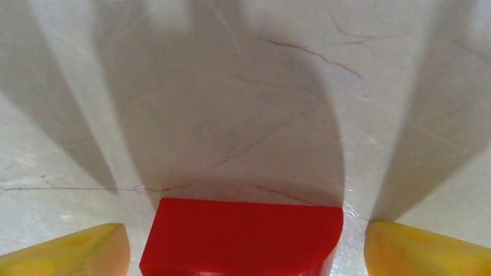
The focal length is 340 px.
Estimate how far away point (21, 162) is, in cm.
8.6
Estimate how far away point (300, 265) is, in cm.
7.4
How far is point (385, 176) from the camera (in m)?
0.08
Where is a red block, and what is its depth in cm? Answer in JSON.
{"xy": [219, 259], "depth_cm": 7.5}
